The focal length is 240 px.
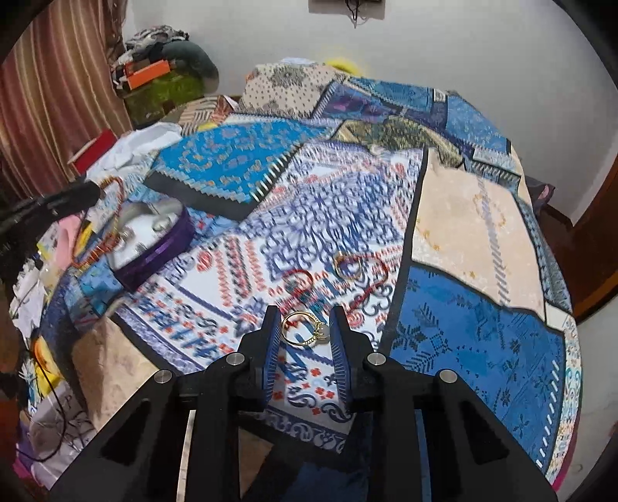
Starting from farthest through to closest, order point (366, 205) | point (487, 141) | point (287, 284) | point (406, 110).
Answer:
point (406, 110) > point (487, 141) > point (366, 205) > point (287, 284)

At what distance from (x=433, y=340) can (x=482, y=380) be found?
1.85 inches

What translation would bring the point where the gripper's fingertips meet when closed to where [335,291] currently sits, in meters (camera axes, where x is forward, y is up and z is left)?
(0.017, 0.014, -0.020)

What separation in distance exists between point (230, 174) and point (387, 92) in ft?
1.904

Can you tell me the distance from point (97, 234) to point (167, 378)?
312mm

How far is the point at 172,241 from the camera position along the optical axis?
0.645 feet

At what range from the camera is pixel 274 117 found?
50.4 cm

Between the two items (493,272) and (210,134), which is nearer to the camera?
(493,272)

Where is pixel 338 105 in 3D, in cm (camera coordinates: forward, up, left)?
(52.5, 38.7, -9.6)

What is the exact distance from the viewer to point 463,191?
0.239m

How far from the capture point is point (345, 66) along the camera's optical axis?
3.485ft

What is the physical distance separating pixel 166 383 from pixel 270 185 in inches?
9.56

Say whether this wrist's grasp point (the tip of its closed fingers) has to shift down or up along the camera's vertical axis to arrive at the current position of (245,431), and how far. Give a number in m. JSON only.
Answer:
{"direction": "down", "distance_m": 0.041}

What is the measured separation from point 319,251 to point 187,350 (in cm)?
10.5

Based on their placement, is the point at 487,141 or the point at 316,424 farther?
the point at 487,141

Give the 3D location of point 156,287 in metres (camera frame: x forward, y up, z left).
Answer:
(0.148, -0.023, 0.104)

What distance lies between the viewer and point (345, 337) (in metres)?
0.093

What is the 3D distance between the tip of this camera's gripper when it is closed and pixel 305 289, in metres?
0.025

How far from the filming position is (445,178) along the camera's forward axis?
0.243m

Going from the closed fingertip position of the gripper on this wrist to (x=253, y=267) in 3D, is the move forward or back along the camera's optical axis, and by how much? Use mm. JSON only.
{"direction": "forward", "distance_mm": 30}

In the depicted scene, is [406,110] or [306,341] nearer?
[306,341]

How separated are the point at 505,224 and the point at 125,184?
1.862 feet

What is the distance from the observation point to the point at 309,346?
0.122 metres

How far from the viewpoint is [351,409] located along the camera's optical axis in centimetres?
6.5

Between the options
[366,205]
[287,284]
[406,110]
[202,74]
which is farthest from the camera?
[202,74]

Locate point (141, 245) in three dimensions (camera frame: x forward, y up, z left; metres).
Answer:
(0.192, 0.010, 0.154)

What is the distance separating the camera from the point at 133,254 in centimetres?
18.4
